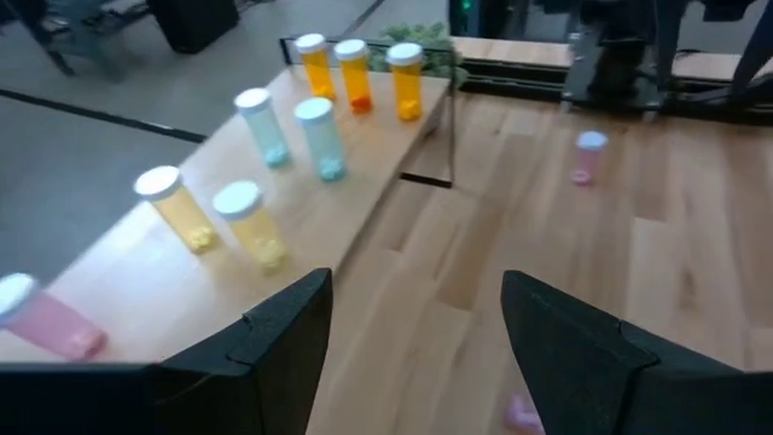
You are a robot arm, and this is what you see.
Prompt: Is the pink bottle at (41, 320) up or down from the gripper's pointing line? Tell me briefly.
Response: Move the gripper down.

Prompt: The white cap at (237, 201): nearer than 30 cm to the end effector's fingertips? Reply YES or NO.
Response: YES

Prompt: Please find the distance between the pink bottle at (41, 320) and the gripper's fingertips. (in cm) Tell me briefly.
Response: I estimate 22 cm.

